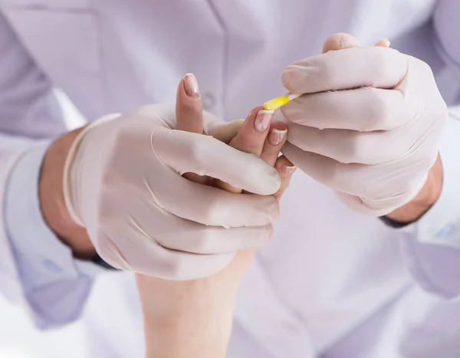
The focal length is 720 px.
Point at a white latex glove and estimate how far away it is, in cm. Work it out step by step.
Pixel: (165, 200)
Opposite edges: (66, 168), (271, 220)
Span in pixels = sqrt((271 - 66)**2 + (220 - 168)**2) = 211 px
Physical span ~ 15.5 cm
Depth = focal length * physical span / span in pixels = 720 * 15.5 / 211 = 52.9 cm
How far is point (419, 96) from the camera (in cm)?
48.3
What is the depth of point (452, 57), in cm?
60.9
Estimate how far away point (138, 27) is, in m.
0.64
